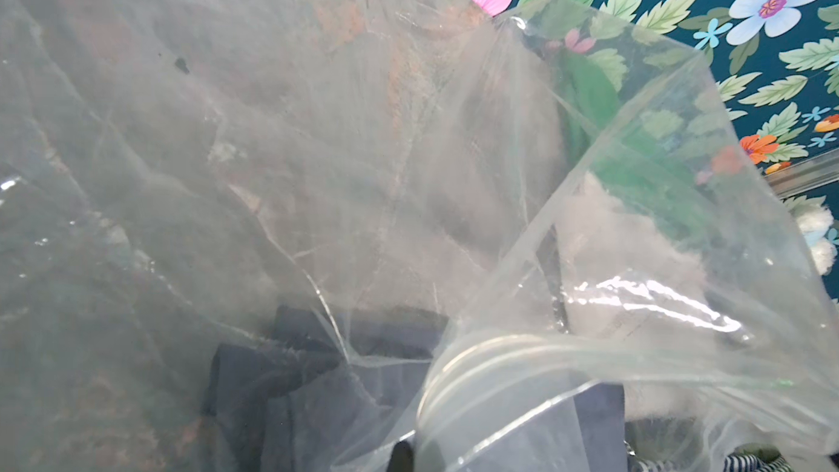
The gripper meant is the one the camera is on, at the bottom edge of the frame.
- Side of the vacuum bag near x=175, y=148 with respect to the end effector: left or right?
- It's left for the vacuum bag near x=175, y=148.
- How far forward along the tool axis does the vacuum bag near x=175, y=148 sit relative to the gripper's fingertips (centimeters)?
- It's 11.0 centimeters.
